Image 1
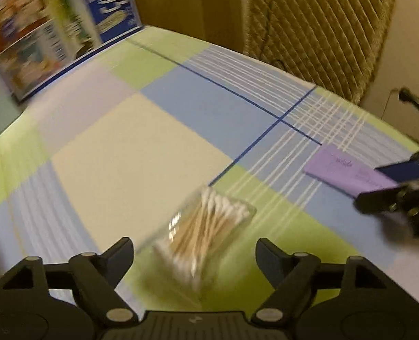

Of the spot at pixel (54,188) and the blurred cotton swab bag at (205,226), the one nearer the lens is the blurred cotton swab bag at (205,226).
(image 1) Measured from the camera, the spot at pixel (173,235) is 0.203 m away.
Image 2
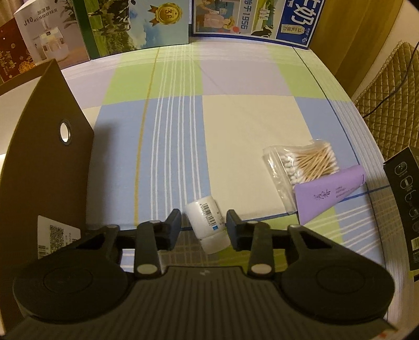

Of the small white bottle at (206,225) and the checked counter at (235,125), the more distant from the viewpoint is the checked counter.
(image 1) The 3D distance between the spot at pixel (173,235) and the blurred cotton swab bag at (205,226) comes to 0.027 m.
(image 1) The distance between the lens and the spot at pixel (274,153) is 0.240 m.
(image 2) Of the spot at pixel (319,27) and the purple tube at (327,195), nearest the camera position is the purple tube at (327,195).
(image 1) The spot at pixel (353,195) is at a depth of 0.196 m.
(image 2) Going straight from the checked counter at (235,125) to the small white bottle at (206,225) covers 0.133 m.
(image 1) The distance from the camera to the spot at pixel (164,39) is 0.406 m.
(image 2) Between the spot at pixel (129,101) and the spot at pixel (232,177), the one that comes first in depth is the spot at pixel (232,177).
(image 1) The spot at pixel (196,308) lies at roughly 0.167 m from the camera.
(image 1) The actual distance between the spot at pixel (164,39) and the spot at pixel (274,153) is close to 0.307 m.
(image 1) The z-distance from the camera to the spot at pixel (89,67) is 0.385 m.
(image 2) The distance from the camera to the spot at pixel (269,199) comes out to 0.194 m.
